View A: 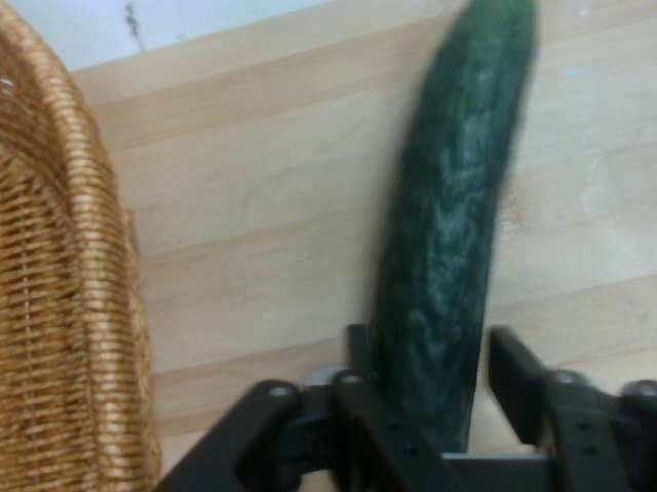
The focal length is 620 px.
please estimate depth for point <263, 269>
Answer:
24.2 cm
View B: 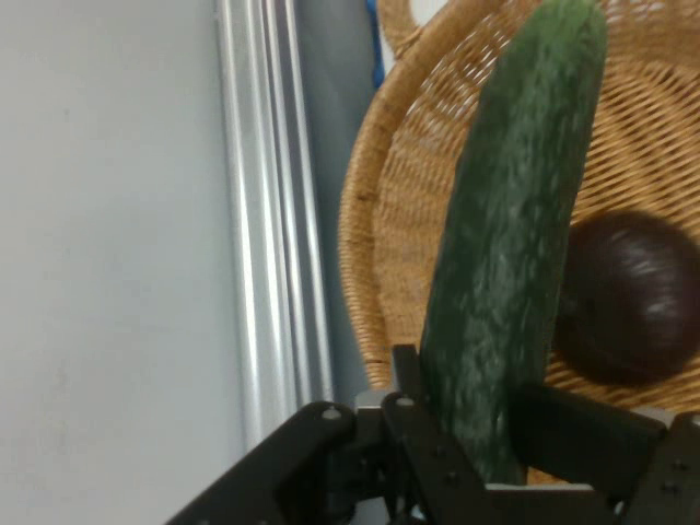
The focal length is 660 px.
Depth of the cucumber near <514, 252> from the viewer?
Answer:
16.1 cm
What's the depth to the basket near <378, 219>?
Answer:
38.7 cm
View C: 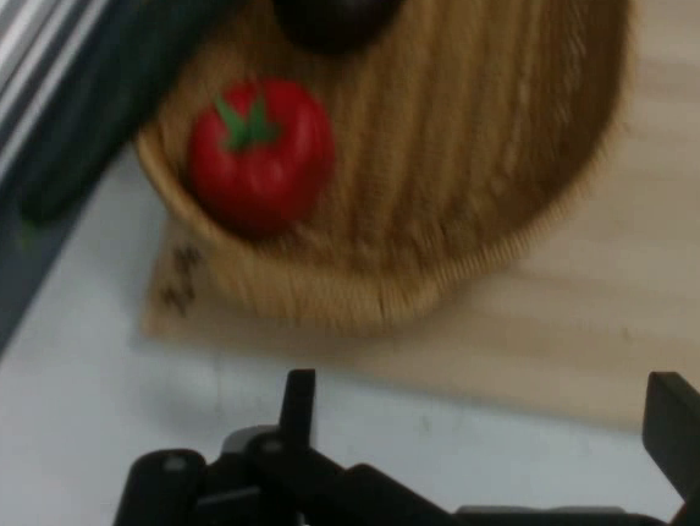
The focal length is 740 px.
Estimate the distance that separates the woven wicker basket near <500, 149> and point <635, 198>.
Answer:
8.0 cm
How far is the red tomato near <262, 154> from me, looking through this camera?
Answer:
38.6 cm
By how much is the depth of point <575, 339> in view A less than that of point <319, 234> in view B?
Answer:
40.7 cm
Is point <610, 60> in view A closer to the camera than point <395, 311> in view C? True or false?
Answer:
true
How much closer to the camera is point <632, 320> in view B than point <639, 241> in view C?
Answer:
11.8 cm
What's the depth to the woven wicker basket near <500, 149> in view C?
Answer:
42.7 cm
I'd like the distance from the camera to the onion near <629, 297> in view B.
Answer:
29.1 cm
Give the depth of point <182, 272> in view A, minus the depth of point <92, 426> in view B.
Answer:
-23.7 cm
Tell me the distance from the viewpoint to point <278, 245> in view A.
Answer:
24.3 cm
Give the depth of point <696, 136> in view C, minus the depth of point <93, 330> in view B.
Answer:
-7.3 cm
